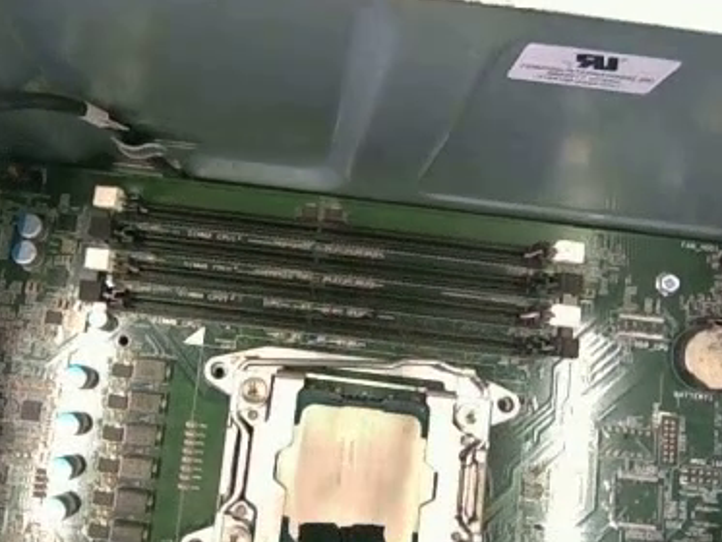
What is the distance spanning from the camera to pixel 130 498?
23.3 cm

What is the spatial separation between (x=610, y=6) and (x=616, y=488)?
0.183 metres

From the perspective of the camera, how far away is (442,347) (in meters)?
0.256

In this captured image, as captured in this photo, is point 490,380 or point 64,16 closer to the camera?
point 64,16

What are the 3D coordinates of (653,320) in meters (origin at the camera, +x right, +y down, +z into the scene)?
(0.097, 0.016, 0.266)

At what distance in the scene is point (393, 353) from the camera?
10.00 inches

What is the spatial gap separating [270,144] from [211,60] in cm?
5.3

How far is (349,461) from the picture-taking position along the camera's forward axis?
24.0cm

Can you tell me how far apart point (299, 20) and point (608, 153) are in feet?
0.317

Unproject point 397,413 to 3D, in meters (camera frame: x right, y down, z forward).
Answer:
(0.011, 0.045, 0.244)

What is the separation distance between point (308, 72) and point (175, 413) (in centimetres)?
12.5

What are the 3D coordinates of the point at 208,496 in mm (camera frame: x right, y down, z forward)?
(-49, 72, 241)

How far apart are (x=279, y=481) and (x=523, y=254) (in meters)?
0.109

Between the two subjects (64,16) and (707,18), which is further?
(64,16)

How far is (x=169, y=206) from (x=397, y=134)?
0.291ft

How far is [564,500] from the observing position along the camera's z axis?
0.254m

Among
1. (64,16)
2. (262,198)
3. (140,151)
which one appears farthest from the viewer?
(262,198)

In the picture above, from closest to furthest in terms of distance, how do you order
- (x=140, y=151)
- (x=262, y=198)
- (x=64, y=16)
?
(x=64, y=16)
(x=140, y=151)
(x=262, y=198)

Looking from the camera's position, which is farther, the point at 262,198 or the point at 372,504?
the point at 262,198

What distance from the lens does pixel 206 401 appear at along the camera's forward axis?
246 millimetres

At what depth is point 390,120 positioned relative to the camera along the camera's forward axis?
0.644 feet

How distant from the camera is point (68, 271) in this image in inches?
9.73

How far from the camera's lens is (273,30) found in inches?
6.07
